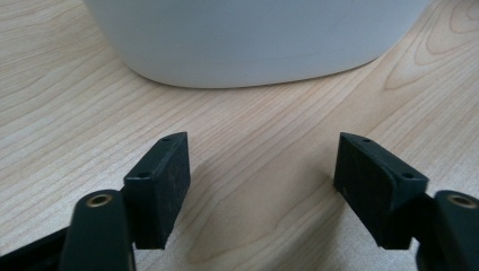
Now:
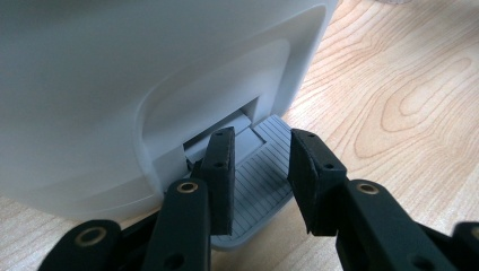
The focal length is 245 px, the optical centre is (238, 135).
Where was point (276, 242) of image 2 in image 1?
[369, 113]
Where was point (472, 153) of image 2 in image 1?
out of view
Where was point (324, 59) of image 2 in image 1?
out of view
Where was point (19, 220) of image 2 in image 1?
[156, 103]
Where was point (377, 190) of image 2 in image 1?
on the gripper
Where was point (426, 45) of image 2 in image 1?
out of view
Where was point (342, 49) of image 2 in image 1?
out of view
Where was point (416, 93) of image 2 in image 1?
out of view
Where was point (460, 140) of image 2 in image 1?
out of view
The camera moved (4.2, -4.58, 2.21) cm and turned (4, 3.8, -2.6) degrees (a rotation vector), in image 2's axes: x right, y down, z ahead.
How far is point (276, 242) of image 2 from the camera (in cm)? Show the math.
In image 1: (369, 113)
Lens distortion: small
With the camera's turn undone = (369, 113) rotated by (-4, -3.8, 2.6) degrees = (349, 136)
Disparity in y = 136 - 242 = -106 px
Pixels from centre = 136 - 135 = 1 px
Depth = (focal length * move down - pixels from centre * move ahead) / disparity = (245 * (-4.58) - 1 * 2.21) / (-106) = (-1122.1 - 2.21) / (-106) = -1124.31 / (-106) = 10.6 cm
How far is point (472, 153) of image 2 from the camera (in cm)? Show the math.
In image 1: out of view, so can't triangulate
Estimated depth ≈ 14.3 cm
